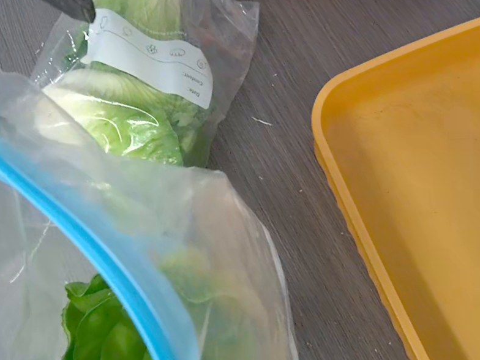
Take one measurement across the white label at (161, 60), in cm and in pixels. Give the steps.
Physical size ~ 12.3 cm
Edges: (88, 32), (212, 81)
Apparent size = sqrt((212 - 88)**2 + (81 - 32)**2) = 133 px
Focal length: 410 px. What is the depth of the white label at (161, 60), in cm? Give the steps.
Distance from the camera = focal length * physical size / apparent size = 410 * 12.3 / 133 = 37.9 cm
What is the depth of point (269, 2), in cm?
49.7
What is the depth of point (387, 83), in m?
0.406
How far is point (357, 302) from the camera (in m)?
0.386
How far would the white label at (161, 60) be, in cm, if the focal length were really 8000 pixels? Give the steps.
Distance from the camera = focal length * physical size / apparent size = 8000 * 12.3 / 133 = 739.8 cm
